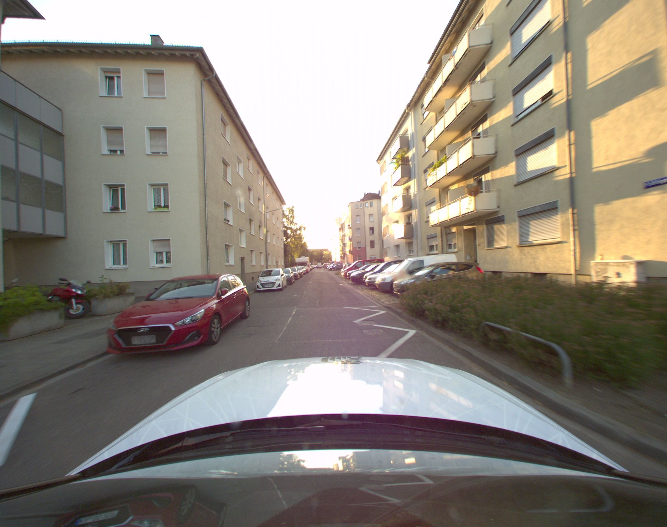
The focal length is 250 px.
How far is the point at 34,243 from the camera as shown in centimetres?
1341

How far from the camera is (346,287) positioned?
17.9 metres

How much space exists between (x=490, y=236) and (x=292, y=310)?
37.6 ft

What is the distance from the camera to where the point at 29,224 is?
455 inches

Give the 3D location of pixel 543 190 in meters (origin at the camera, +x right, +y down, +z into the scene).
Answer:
(8.44, -2.92, 10.27)

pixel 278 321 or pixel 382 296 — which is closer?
pixel 278 321

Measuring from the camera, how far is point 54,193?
42.6ft

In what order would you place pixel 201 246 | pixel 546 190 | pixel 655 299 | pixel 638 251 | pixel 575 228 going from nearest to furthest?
1. pixel 655 299
2. pixel 638 251
3. pixel 575 228
4. pixel 546 190
5. pixel 201 246

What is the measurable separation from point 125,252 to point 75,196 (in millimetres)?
3748

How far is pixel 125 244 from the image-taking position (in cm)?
1411

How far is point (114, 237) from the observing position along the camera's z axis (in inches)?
539

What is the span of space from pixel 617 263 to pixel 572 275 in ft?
5.99

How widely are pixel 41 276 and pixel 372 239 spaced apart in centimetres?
5683

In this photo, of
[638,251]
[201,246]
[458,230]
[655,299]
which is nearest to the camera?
[655,299]

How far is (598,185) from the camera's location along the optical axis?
829 cm

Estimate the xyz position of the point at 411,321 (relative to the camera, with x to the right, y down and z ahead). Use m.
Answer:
(2.01, 1.61, 6.88)

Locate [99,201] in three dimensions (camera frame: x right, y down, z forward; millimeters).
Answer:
(-13022, -3260, 13649)

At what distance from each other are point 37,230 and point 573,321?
19.8 metres

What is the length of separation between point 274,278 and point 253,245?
10.6 meters

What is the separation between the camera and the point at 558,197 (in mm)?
9634

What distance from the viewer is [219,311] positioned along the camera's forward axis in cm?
550

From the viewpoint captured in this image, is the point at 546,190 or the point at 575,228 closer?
the point at 575,228

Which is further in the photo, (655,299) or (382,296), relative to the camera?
(382,296)
